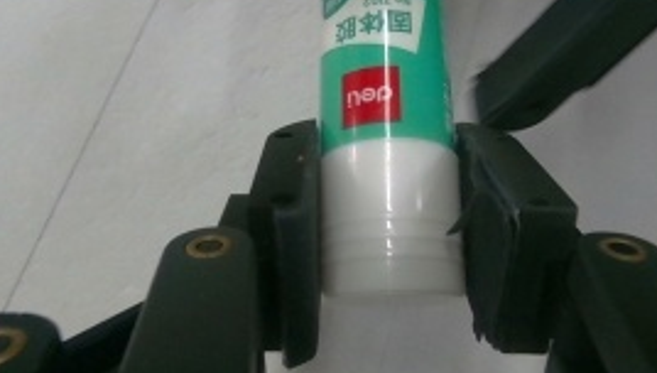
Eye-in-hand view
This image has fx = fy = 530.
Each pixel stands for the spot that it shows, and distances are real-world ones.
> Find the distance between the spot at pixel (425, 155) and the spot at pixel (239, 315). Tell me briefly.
3.8 cm or so.
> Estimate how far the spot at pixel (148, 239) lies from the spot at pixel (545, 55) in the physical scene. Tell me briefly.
Roughly 10.2 cm in a straight line.
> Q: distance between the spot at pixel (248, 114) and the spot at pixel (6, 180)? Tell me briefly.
6.4 cm
